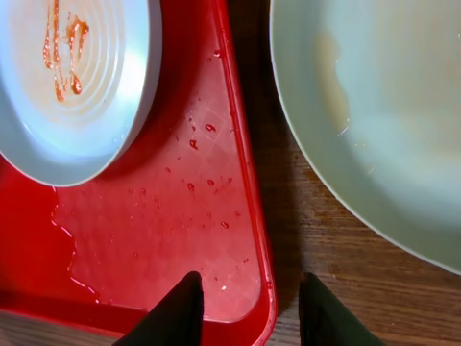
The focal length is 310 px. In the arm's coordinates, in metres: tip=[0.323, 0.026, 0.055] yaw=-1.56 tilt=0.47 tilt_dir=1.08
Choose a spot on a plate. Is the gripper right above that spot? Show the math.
Plate: pixel (419, 81)
Spot straight below the gripper: (305, 217)
Gap right in the picture ≈ 0.044 m
Gap up in the picture ≈ 0.064 m
Picture right, in the arm's axes = (cos(yaw), sin(yaw)) = (cos(-1.56), sin(-1.56)) = (0.011, -1.000)
Picture up, in the arm's axes = (-sin(yaw), cos(yaw)) = (1.000, 0.011)
Move = gap right × picture right + gap up × picture up = 0.044 × (0.011, -1.000) + 0.064 × (1.000, 0.011) = (0.064, -0.043) m
New position = tip + move = (0.323, 0.026) + (0.064, -0.043) = (0.387, -0.017) m
Length of the move = √(0.064² + (-0.043)²) = 0.077 m
Lined up (within 0.02 m)? 0.077 ≥ 0.02, so no
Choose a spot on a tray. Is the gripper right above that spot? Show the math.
Tray: pixel (68, 256)
Spot straight below the gripper: (305, 217)
Gap right in the picture ≈ -0.191 m
Gap up in the picture ≈ -0.063 m
Picture right, in the arm's axes = (cos(yaw), sin(yaw)) = (cos(-1.56), sin(-1.56)) = (0.011, -1.000)
Picture up, in the arm's axes = (-sin(yaw), cos(yaw)) = (1.000, 0.011)
Move = gap right × picture right + gap up × picture up = -0.191 × (0.011, -1.000) + (-0.063) × (1.000, 0.011) = (-0.065, 0.190) m
New position = tip + move = (0.323, 0.026) + (-0.065, 0.190) = (0.258, 0.216) m
Length of the move = √((-0.065)² + 0.190²) = 0.201 m
Lined up (within 0.02 m)? 0.201 ≥ 0.02, so no
